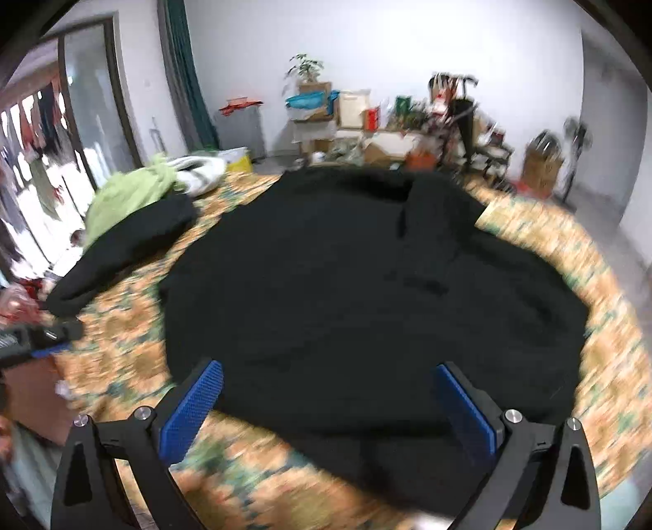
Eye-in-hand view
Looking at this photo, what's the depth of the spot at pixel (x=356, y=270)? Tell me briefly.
The estimated depth of the spot at pixel (x=356, y=270) from the camera is 285 mm.

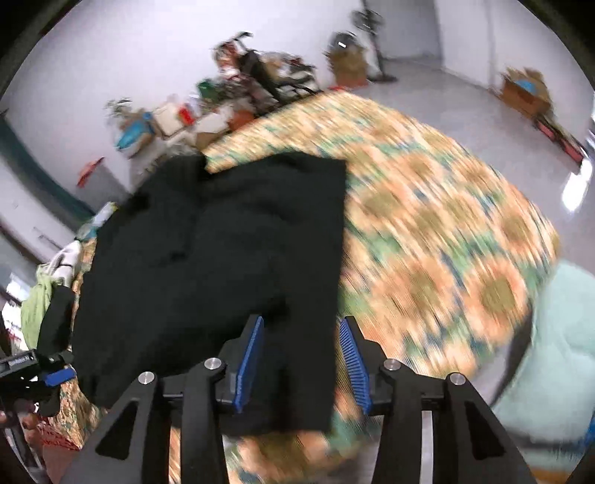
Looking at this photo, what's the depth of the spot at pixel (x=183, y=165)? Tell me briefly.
The estimated depth of the spot at pixel (x=183, y=165) from the camera is 307 mm.

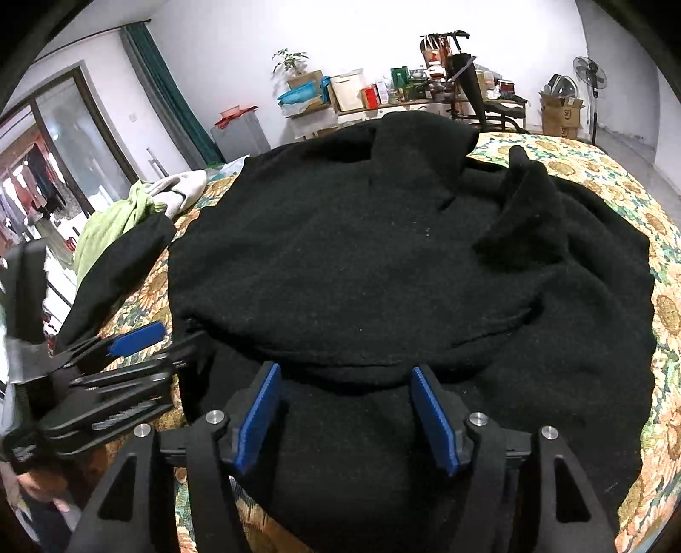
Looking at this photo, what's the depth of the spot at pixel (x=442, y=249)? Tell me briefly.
The estimated depth of the spot at pixel (x=442, y=249) from the camera is 181 mm.

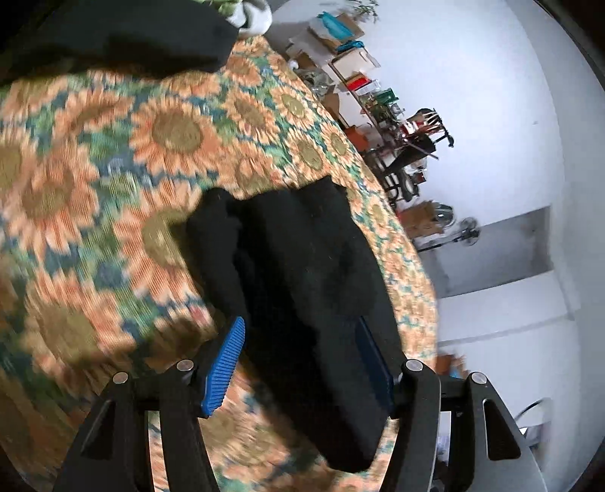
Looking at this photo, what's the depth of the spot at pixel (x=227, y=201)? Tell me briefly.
The estimated depth of the spot at pixel (x=227, y=201) from the camera is 147 mm.

